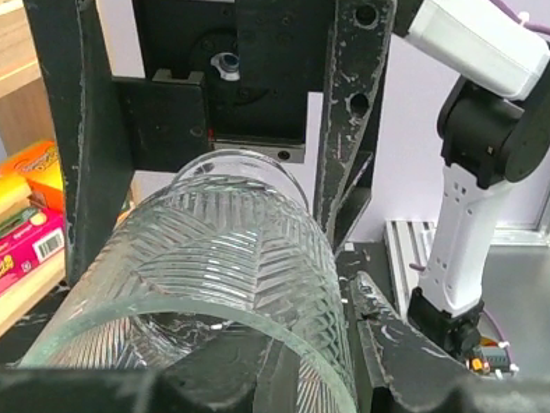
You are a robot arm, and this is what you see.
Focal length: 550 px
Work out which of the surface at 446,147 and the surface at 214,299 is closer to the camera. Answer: The surface at 214,299.
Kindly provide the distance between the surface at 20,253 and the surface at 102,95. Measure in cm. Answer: 42.2 centimeters.
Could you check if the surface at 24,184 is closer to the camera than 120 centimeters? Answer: Yes.
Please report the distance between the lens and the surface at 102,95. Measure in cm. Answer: 22.7 centimeters.
